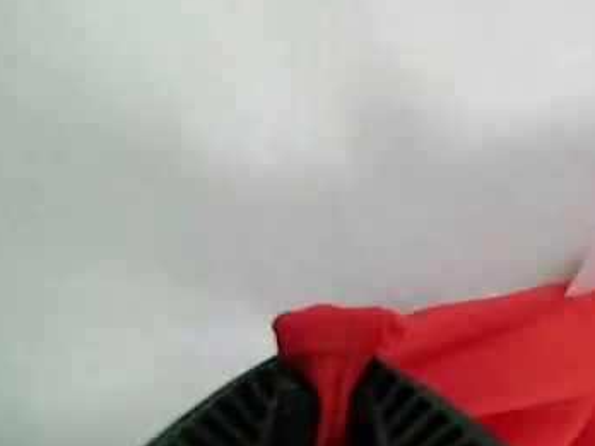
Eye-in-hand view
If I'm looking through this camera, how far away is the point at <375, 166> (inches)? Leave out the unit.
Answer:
6.9
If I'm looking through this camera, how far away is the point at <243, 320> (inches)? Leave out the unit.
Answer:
7.2
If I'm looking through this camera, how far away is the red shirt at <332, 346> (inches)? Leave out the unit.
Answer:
5.1
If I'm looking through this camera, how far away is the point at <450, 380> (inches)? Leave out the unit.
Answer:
6.2
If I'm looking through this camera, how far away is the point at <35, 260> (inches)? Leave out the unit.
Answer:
7.5
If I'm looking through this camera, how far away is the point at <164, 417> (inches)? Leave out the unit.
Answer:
7.4
